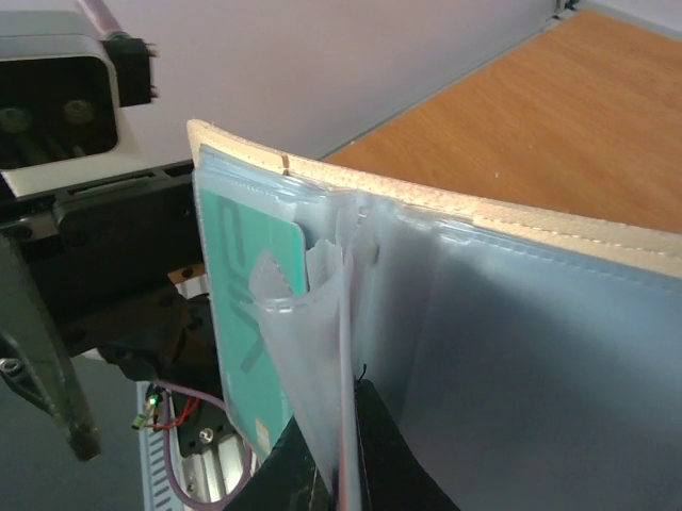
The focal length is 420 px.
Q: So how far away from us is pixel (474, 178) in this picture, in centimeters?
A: Roughly 53.2 centimeters.
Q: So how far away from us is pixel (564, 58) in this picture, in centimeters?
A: Roughly 60.5 centimeters.
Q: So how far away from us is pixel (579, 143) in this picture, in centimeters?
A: Roughly 50.9 centimeters.
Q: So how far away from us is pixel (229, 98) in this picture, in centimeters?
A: Roughly 61.5 centimeters.
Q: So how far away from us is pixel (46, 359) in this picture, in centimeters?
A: Roughly 11.7 centimeters.
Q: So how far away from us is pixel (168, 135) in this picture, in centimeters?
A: Roughly 62.0 centimeters.
